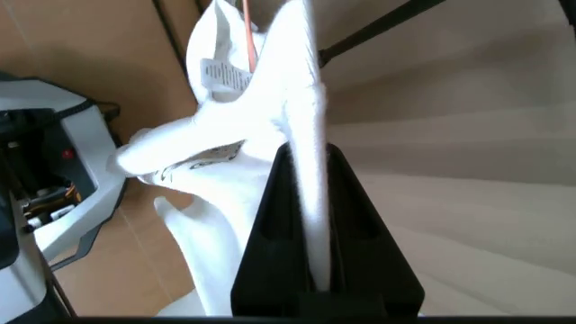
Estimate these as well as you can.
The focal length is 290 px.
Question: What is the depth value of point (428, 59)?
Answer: approximately 62.3 cm

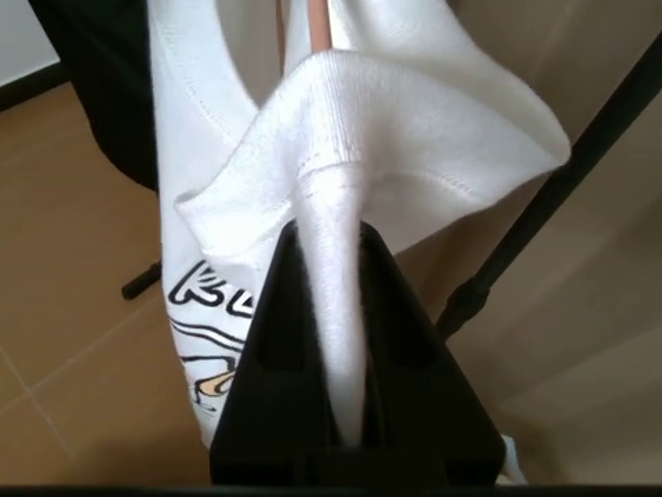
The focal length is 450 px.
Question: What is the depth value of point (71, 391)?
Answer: approximately 102.5 cm

